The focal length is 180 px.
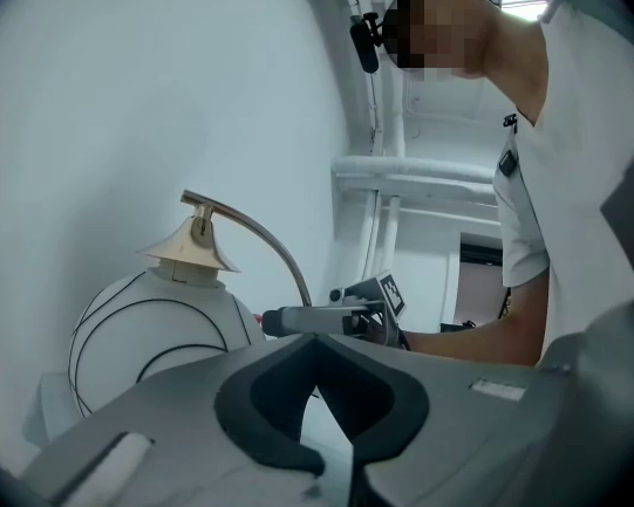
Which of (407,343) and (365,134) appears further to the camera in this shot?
(365,134)

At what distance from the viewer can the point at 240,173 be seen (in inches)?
21.28

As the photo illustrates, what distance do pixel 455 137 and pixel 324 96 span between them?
143.0 centimetres

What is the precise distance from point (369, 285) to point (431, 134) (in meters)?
2.059

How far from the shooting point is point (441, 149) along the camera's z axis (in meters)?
1.378

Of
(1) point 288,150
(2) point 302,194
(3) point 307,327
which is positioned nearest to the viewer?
(3) point 307,327

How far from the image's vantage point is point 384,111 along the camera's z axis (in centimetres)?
145.1

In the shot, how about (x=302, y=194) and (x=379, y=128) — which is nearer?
(x=302, y=194)

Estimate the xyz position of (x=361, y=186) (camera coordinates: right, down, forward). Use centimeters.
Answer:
(35.5, -52.3, 131.8)

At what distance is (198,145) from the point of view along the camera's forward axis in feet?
1.224

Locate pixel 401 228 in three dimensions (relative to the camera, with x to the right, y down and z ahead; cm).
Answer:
(72.3, -20.3, 143.3)

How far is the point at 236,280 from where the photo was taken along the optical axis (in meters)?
0.604

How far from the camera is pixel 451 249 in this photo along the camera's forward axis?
1.322 meters

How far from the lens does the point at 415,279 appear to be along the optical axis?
1.361m

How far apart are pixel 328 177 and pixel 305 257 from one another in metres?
0.639

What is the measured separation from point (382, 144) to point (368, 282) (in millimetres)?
1780

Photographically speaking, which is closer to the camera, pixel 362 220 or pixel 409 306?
pixel 409 306

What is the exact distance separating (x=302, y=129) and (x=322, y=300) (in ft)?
4.187

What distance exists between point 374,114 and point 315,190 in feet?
3.853

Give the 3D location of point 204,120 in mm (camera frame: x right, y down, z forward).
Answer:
(-313, -371, 362)

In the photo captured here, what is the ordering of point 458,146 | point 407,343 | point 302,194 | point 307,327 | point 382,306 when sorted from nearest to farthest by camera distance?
point 307,327 → point 382,306 → point 407,343 → point 302,194 → point 458,146

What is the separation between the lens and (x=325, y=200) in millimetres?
1256

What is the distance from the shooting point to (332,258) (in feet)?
5.155
